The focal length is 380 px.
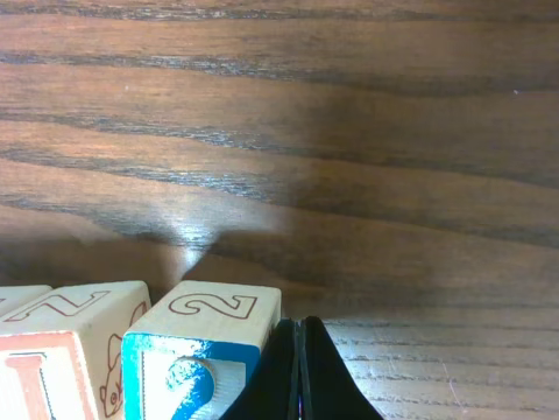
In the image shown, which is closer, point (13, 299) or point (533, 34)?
point (533, 34)

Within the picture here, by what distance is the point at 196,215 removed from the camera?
104 mm

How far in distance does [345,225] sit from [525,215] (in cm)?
4.5

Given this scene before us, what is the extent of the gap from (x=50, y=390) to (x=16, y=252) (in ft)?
0.16

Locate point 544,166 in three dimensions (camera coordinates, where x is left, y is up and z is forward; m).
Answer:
(-0.065, 0.011, 0.089)

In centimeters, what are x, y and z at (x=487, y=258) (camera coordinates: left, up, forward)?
(-5.4, -1.2, 9.5)

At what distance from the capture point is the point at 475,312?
97 millimetres

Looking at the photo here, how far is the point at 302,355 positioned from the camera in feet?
0.25

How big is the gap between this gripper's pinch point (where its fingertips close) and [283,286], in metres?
0.02

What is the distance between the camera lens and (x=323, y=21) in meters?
0.09

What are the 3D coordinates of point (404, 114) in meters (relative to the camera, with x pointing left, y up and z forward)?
(-0.031, 0.023, 0.092)

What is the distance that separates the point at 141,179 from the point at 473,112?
0.287 feet

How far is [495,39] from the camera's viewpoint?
0.09m

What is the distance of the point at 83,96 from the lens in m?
0.10

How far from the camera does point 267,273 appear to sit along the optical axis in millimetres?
104

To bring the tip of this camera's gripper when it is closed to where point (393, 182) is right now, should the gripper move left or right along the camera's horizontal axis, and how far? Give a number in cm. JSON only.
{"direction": "right", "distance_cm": 2.5}

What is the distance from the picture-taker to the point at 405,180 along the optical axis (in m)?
0.09

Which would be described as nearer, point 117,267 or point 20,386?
point 20,386

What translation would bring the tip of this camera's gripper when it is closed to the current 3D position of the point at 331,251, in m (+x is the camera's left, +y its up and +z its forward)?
(-0.010, 0.023, 0.005)

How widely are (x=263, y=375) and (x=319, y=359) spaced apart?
1.1 centimetres

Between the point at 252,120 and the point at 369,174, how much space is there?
0.03 m

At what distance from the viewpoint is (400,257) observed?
0.10 m

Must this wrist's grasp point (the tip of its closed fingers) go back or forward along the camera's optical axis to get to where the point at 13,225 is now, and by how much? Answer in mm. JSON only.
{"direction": "forward", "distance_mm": 18}

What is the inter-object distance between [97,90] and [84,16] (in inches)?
0.73

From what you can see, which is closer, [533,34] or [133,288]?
[533,34]
